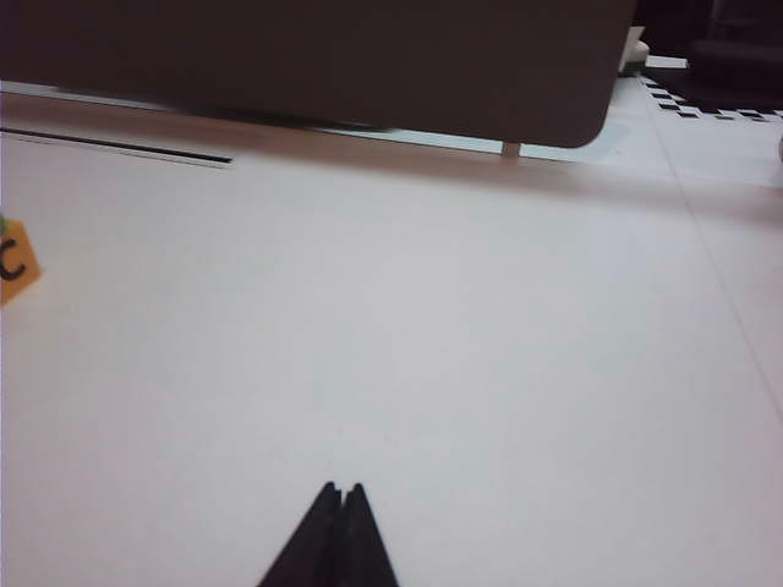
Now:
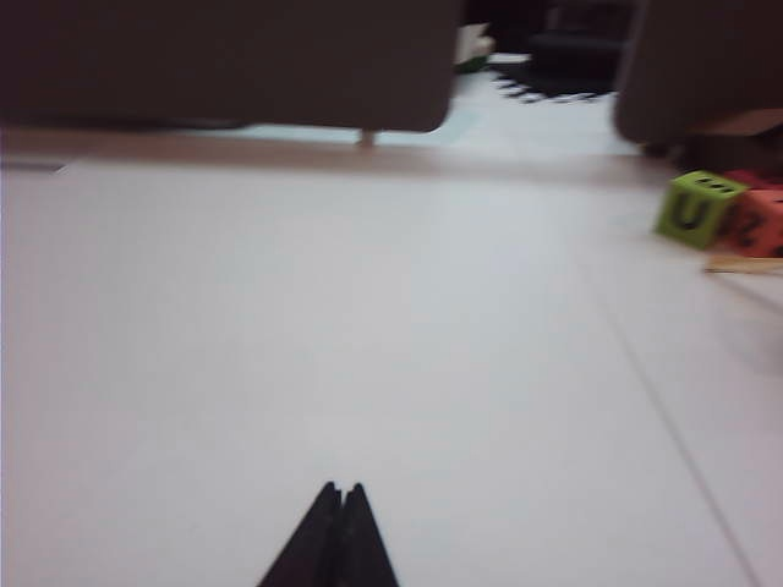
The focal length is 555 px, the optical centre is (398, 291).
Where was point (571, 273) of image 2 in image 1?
[727, 323]
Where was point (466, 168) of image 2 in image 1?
[614, 189]
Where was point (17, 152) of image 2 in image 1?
[194, 141]
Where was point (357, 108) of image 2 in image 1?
[507, 119]
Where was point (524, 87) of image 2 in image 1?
[681, 99]
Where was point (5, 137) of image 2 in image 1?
[184, 125]
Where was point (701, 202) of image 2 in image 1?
out of view
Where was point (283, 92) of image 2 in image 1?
[436, 100]
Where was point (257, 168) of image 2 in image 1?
[404, 174]
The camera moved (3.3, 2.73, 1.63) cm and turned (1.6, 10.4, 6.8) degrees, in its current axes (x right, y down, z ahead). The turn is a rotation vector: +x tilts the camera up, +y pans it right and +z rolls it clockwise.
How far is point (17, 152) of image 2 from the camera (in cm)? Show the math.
In image 1: (194, 141)
Lens distortion: small
Without the rotation = (194, 141) rotated by (-1.6, -10.4, -6.8) degrees = (55, 178)
Disparity in x = 55 − 17 = 38 px
Pixels from centre = 55 − 398 = -343 px
Depth = (focal length × move right − pixels from centre × move ahead) ÷ disparity = (555 × 3.3 − (-343) × 1.63) ÷ 38 = (1831.5 − (-559.09)) ÷ 38 = 2390.59 ÷ 38 = 62.9 cm
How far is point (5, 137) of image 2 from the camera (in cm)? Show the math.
In image 1: (184, 125)
Lens distortion: small
Without the rotation = (184, 125) rotated by (-1.6, -10.4, -6.8) degrees = (41, 162)
Disparity in x = 41 − 5 = 36 px
Pixels from centre = 41 − 398 = -357 px
Depth = (focal length × move right − pixels from centre × move ahead) ÷ disparity = (555 × 3.3 − (-357) × 1.63) ÷ 36 = (1831.5 − (-581.91)) ÷ 36 = 2413.41 ÷ 36 = 67.0 cm
